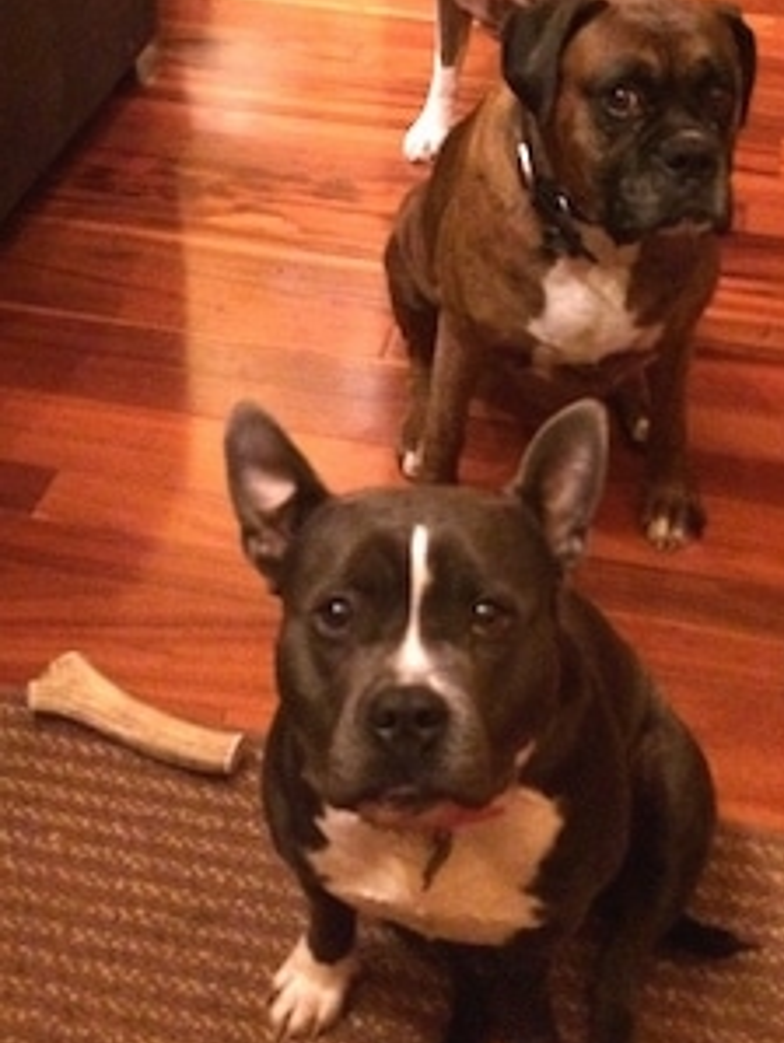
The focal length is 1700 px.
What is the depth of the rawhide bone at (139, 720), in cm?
183.3
